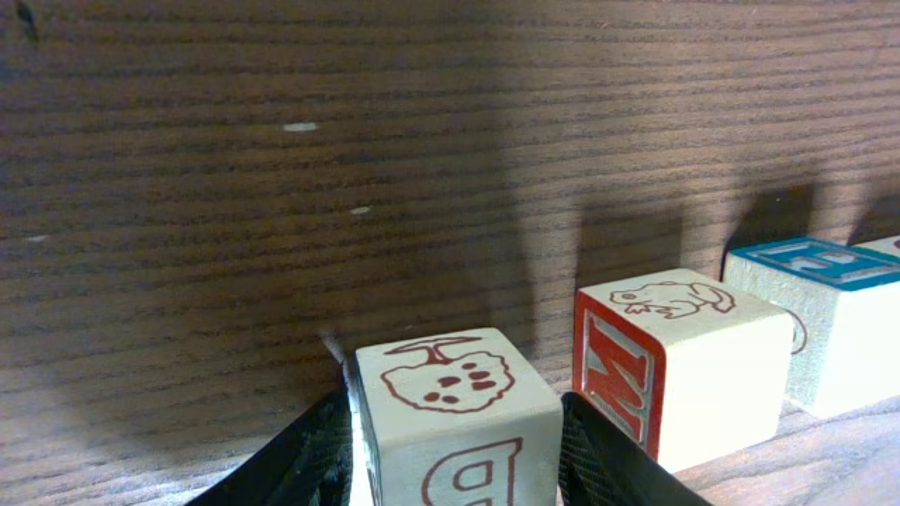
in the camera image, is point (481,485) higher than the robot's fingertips No.
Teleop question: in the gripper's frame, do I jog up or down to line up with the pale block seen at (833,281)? Up.
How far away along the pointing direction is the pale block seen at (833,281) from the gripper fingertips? 13 millimetres.
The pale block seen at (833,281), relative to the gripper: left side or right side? Right.
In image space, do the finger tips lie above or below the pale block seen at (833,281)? Below.
